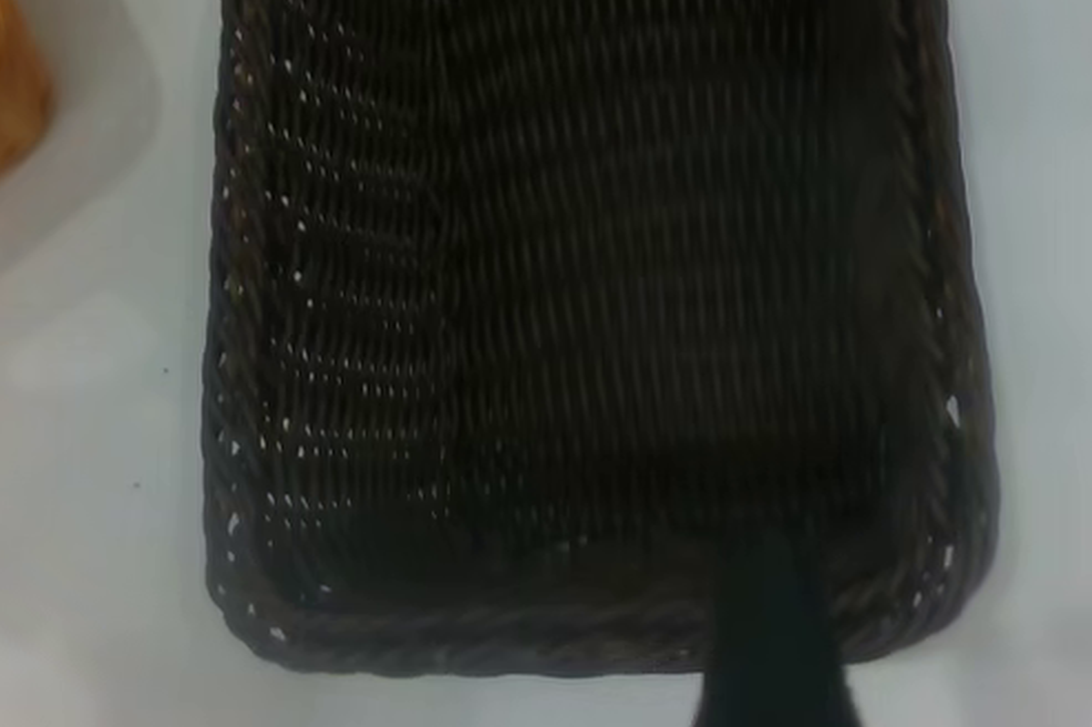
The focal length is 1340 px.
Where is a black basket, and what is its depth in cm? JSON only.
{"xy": [592, 282], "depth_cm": 41.2}
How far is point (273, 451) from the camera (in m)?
0.349
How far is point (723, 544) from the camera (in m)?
0.382
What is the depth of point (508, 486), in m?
0.403
